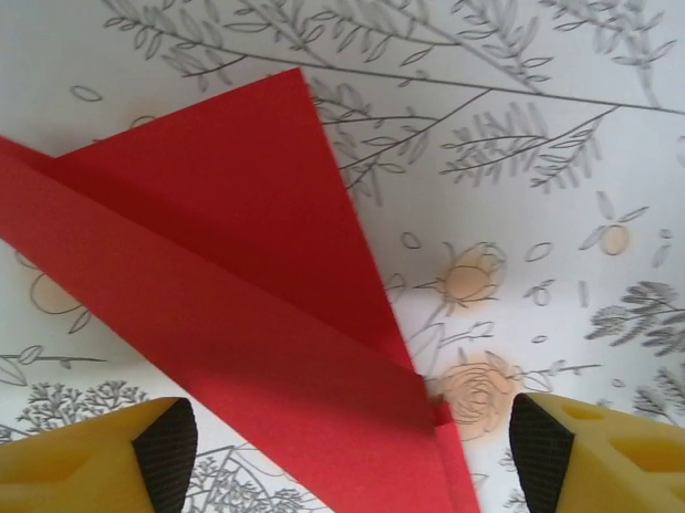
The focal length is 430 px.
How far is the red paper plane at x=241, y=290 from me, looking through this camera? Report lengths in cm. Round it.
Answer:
~11 cm
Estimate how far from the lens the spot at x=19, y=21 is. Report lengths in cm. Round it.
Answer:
~9 cm
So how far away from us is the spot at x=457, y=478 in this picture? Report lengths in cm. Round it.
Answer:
~13 cm
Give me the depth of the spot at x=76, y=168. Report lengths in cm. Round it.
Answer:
~10 cm
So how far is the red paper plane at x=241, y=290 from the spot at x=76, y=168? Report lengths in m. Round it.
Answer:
~0.05 m
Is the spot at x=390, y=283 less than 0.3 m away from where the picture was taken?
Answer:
yes
